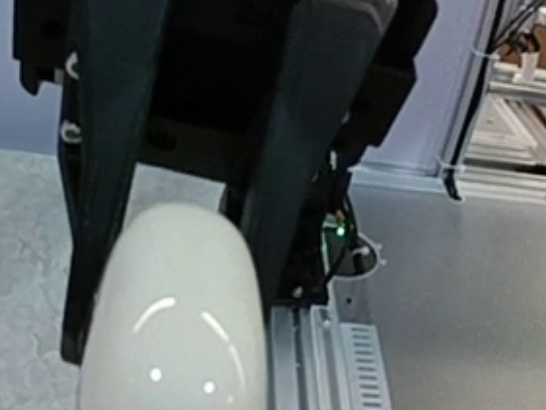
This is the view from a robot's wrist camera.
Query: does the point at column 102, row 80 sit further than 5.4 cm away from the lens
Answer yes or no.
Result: Yes.
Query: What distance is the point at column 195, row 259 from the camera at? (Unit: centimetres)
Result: 8.7 cm.
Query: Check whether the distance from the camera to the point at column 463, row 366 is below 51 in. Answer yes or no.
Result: Yes.
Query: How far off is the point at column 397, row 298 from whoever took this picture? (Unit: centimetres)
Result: 73.2 cm.
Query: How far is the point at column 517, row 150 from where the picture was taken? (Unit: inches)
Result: 42.9 in.
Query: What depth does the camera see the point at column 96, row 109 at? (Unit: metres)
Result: 0.116 m.
